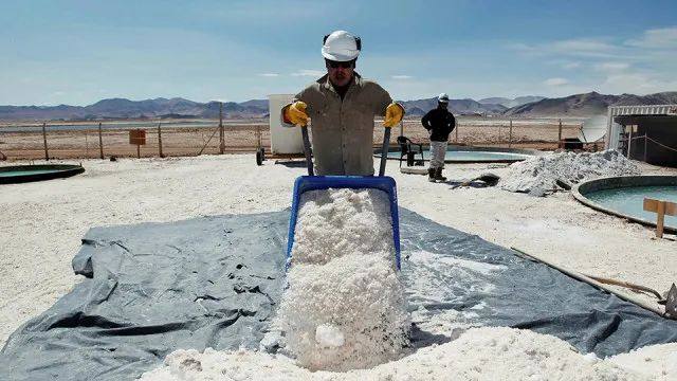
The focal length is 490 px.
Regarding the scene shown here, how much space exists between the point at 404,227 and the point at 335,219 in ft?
9.14

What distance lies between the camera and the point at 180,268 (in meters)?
4.61

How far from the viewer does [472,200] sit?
28.0 feet

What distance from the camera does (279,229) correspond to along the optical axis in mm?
5738

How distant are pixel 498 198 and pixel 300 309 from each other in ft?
21.4

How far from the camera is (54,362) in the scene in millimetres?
2973

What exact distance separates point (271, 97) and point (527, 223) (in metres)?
8.77

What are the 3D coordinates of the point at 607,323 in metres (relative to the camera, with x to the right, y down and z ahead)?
(1.88, 0.93, 3.45)

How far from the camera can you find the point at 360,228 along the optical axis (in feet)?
10.5

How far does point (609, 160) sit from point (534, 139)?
2026 cm

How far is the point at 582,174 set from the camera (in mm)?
10305

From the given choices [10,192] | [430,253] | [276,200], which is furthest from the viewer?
[10,192]

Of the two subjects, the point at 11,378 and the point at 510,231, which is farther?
the point at 510,231

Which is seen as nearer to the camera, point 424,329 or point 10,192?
point 424,329

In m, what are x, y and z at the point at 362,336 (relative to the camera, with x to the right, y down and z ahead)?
(0.14, 0.83, 2.81)

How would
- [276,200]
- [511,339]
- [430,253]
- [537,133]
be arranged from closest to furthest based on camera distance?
[511,339]
[430,253]
[276,200]
[537,133]

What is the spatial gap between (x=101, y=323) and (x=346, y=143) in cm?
217

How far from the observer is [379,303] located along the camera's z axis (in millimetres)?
2891

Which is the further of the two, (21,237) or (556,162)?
(556,162)

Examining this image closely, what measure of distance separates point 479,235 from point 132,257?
403 cm

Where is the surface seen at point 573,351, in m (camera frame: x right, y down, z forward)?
(1.30, 0.89, 2.73)

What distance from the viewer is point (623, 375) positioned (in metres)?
2.50

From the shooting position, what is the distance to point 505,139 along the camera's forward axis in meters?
32.3
